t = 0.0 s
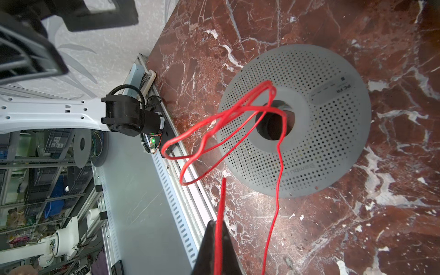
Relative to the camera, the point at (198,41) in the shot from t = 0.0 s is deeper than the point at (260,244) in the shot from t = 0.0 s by 0.142m.
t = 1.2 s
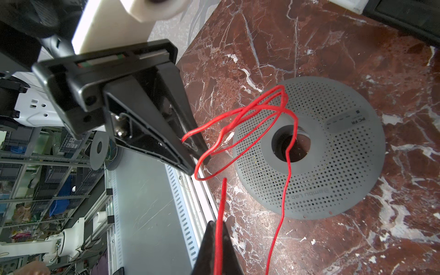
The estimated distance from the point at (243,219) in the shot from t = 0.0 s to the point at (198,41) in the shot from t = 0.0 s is 0.426m.
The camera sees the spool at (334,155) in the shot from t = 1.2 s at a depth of 0.201m.
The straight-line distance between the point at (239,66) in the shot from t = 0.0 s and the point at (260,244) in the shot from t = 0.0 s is 0.337m.
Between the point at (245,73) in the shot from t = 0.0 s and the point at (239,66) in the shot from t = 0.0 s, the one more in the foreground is the point at (245,73) in the shot from t = 0.0 s.
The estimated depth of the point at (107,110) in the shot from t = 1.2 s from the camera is 0.111m.
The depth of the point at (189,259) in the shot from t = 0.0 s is 0.368m.
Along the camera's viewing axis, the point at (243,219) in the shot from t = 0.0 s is 0.305m out.
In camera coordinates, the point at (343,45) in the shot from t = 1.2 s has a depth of 0.276m.
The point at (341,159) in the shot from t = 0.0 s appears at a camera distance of 0.174m.
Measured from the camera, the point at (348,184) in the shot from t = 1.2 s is 0.188m away.
